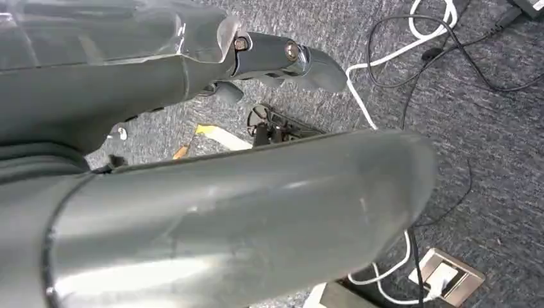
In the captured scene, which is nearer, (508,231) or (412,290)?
(508,231)

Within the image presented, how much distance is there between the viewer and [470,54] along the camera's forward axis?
51.0cm

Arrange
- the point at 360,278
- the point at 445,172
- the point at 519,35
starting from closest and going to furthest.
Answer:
1. the point at 519,35
2. the point at 445,172
3. the point at 360,278

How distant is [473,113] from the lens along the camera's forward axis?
53.6cm

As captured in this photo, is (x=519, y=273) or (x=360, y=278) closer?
(x=519, y=273)

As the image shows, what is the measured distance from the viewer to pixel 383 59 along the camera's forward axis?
0.582 m

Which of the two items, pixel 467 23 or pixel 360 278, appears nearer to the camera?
pixel 467 23

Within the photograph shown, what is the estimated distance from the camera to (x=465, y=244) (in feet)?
2.020

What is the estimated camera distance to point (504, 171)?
0.540 metres

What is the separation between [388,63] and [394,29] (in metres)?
0.067

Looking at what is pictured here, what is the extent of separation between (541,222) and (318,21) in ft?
2.000

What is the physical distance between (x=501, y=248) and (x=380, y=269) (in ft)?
0.880

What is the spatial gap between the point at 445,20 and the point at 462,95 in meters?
0.143

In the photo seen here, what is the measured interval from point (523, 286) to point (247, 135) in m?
0.731

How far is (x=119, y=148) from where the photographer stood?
1162 mm

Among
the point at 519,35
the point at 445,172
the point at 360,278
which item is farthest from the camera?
the point at 360,278

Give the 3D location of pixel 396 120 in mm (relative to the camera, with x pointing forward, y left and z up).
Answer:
(608, -273, 77)

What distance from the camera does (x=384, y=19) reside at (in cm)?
56.1

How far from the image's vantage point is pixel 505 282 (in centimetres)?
60.1

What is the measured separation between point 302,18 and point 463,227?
59.2 centimetres

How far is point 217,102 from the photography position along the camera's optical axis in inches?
33.16

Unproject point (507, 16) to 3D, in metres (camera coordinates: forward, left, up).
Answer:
(0.467, -0.399, 0.236)

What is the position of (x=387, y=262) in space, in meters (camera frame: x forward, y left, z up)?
(0.720, -0.301, -0.277)
